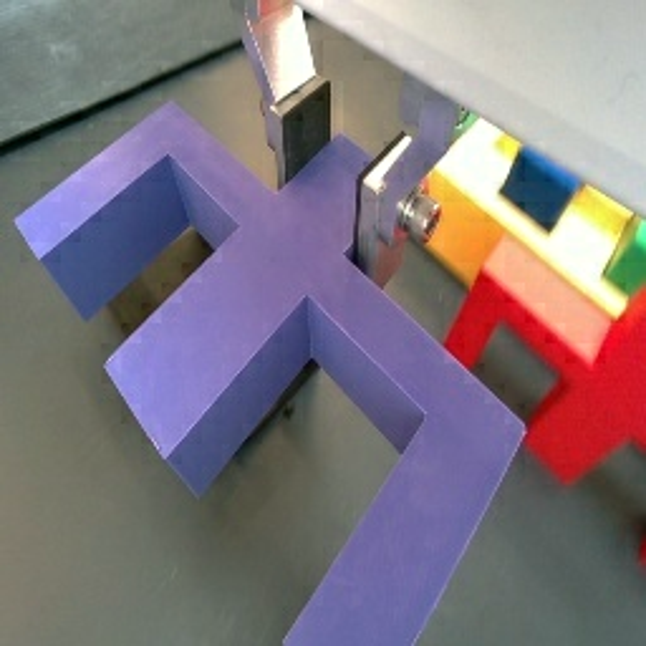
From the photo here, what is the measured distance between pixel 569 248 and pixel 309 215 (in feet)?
0.64

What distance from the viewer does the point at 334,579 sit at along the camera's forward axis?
8.6 cm

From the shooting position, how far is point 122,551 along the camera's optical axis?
19.1 cm

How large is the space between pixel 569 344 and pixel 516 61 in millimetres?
165

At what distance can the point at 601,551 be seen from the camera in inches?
8.50

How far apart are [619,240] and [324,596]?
0.27 m

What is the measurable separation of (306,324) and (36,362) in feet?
0.63

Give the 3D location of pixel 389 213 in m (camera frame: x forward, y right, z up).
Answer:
(0.116, 0.022, 0.024)

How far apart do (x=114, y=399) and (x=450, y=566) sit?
0.20 meters

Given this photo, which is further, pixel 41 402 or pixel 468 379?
pixel 41 402

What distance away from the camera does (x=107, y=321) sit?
0.814 feet

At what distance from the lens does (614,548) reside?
0.714 feet

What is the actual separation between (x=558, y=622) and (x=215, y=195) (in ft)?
0.74

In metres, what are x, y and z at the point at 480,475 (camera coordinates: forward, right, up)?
(0.094, 0.040, -0.028)

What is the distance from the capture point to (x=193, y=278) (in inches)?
4.84

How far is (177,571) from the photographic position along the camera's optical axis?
19.0 centimetres

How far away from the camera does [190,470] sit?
0.11 m

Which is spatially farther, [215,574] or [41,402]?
[41,402]

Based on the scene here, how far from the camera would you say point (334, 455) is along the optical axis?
225 millimetres

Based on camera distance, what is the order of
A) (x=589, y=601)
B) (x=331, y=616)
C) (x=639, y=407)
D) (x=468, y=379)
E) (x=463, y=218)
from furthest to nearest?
(x=463, y=218) > (x=589, y=601) > (x=639, y=407) > (x=468, y=379) > (x=331, y=616)

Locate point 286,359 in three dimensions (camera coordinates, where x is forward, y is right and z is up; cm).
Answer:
(12.7, -0.9, -0.9)

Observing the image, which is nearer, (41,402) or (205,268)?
(205,268)

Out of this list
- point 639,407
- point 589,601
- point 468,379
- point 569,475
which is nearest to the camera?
point 468,379
